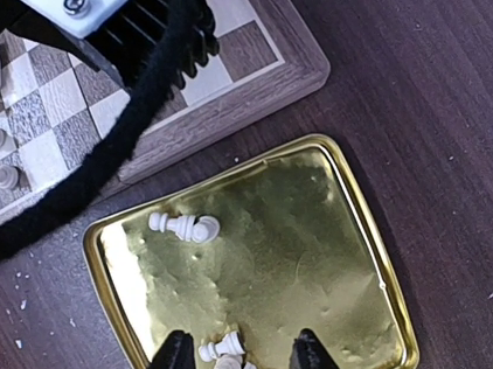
(1) For the fingers to point straight at the board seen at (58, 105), how much horizontal and vertical travel is needed?
Solution: Left: 11.5 cm, then up: 0.9 cm.
(2) The gold tray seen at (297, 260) closer than 30 cm to the fingertips?
Solution: Yes.
(3) How deep is the board relative to the fingertips, in the gripper's pointing direction?
Solution: Approx. 16.3 cm.
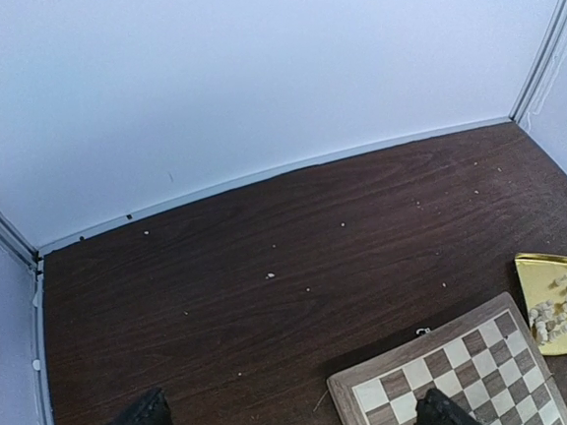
(4) The board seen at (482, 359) closer than 20 cm to the fingertips?
Solution: No.
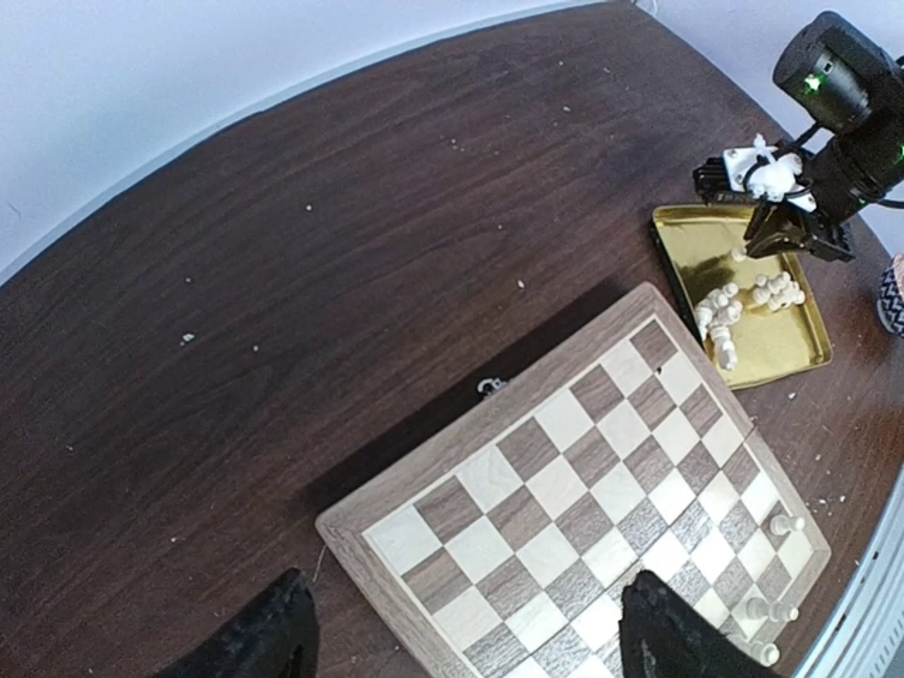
(5) The gold tray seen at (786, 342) closer than 81 cm to the fingertips?
Solution: Yes.
